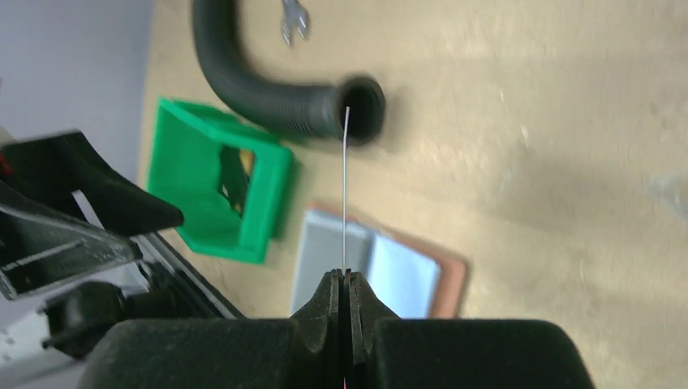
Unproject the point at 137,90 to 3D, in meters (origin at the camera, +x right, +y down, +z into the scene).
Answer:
(-0.400, -0.205, 0.655)

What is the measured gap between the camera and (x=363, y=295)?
105 millimetres

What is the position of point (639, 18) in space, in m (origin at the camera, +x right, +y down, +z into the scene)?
(0.144, -0.091, 0.174)

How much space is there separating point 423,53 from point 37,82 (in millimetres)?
638

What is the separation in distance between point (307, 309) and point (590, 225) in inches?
6.71

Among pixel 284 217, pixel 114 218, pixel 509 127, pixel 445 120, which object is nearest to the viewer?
pixel 509 127

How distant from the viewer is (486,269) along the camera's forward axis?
227mm

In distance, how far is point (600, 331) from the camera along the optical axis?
0.186 m

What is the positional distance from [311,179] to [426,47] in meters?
0.155

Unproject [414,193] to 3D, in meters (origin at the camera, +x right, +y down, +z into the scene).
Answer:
(0.048, -0.005, 0.262)

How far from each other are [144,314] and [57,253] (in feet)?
0.968

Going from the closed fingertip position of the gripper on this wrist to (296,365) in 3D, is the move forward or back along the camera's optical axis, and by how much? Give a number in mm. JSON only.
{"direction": "back", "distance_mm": 112}

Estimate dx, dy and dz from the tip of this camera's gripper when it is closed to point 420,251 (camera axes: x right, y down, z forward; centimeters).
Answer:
(5.4, 1.2, 11.1)

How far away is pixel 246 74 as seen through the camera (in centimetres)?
35.2

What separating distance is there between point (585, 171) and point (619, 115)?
0.104ft

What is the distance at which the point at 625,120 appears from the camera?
17.8 centimetres

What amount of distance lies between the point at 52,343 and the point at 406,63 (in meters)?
0.495

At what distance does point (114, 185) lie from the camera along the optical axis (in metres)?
0.287

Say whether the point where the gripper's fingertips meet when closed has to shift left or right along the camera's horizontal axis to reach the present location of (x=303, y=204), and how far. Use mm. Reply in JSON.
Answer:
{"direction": "left", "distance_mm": 45}

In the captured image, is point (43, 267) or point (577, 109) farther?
point (43, 267)

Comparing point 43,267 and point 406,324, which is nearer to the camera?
point 406,324

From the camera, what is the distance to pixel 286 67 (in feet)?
1.187

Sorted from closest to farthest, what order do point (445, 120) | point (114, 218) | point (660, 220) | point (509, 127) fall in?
point (660, 220)
point (509, 127)
point (445, 120)
point (114, 218)

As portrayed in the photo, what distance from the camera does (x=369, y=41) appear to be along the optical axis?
11.36 inches

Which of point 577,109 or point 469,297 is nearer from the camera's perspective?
point 577,109

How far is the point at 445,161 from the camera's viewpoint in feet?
0.805

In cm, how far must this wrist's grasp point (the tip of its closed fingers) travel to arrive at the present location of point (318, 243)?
16.0
